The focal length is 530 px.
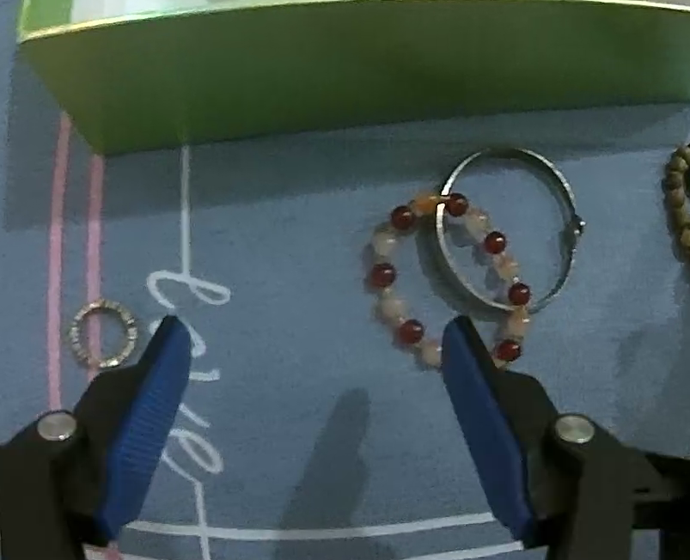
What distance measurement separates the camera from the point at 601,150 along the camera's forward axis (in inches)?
7.74

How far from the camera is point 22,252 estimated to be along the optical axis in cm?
15.6

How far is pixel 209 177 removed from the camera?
17.0cm

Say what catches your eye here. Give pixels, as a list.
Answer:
- small sparkly ring (99, 334)
- red-and-pale bead bracelet (442, 281)
- silver bangle (511, 229)

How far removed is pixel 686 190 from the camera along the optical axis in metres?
0.20

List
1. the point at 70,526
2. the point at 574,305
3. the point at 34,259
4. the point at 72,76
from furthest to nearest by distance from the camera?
the point at 574,305, the point at 34,259, the point at 72,76, the point at 70,526

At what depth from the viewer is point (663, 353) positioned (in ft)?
0.61

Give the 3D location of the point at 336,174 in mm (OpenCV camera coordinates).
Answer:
(-3, -36, 177)

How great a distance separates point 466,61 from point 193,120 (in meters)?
0.09

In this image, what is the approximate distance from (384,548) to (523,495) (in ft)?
0.34

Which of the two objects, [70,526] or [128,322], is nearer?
[70,526]

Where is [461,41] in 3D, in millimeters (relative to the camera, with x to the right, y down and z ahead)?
(33, -65, 133)

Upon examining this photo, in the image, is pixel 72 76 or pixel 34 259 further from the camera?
pixel 34 259

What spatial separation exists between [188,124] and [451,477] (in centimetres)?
14.3

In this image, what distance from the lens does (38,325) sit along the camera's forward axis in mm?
153

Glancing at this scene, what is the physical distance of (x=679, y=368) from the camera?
0.611 feet

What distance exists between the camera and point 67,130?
164 millimetres

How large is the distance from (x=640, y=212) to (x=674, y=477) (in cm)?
15.2
